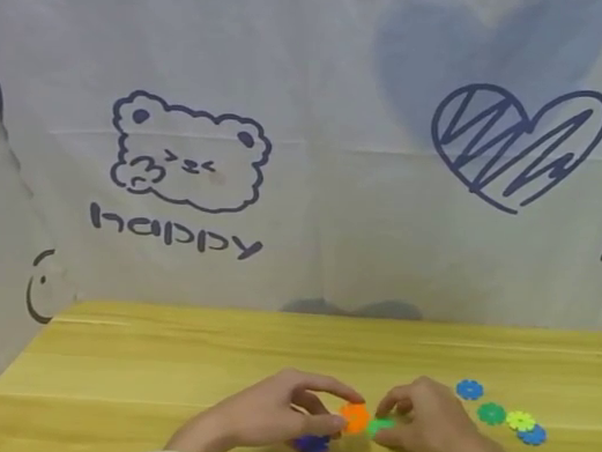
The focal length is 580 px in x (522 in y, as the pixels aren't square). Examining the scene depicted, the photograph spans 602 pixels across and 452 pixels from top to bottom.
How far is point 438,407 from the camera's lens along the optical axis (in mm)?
551

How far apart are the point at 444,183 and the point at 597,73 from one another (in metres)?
0.203

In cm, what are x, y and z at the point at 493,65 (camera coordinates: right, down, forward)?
(18.5, -17.4, 54.4)

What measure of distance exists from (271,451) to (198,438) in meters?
0.134

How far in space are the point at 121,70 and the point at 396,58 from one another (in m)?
0.285

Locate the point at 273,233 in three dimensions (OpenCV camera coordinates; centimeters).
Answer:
(-3.2, 1.1, 73.7)

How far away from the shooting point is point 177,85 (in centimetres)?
64.0

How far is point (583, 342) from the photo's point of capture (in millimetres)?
721

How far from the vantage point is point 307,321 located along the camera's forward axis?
80.4 centimetres

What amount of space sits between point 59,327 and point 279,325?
275 mm

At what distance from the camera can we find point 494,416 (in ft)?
2.061

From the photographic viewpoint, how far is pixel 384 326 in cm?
78.5

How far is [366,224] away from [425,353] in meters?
0.203

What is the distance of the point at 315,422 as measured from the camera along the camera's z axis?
52.0cm

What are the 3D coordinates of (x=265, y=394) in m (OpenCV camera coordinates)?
(-0.029, 0.161, 0.513)

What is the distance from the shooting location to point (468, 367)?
0.701 m

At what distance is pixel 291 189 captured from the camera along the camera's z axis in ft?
2.253

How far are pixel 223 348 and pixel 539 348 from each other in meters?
0.409
